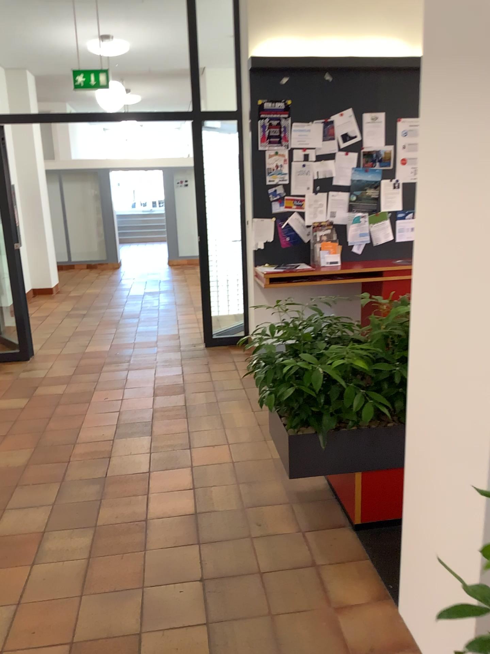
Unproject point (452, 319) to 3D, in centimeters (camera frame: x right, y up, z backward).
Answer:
(59, 0, -155)

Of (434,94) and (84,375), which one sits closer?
(434,94)

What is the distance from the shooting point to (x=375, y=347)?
247 centimetres

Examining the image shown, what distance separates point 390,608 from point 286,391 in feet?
3.09

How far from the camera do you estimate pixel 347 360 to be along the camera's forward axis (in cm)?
235

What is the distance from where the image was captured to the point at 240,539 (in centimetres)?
257

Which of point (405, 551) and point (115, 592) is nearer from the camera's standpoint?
point (405, 551)

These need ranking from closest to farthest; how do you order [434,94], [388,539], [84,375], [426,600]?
1. [434,94]
2. [426,600]
3. [388,539]
4. [84,375]

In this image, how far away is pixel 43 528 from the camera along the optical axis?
2.69 m

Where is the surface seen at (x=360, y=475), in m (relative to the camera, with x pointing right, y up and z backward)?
(0.55, -0.73, -2.56)

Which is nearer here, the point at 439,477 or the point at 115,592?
the point at 439,477

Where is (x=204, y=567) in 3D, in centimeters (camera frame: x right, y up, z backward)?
(-17, -109, -238)

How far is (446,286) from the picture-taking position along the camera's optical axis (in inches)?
61.5

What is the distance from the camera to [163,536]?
261 centimetres

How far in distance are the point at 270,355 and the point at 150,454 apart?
1352mm

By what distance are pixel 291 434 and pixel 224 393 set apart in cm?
201

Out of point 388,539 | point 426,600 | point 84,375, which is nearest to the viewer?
point 426,600

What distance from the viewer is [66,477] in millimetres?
3172

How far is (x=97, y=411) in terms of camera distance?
13.5ft

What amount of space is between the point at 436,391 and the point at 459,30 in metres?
1.02

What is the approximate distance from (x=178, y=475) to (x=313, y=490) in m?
0.79

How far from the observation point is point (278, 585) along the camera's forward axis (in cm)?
226

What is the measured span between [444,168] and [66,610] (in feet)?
6.99
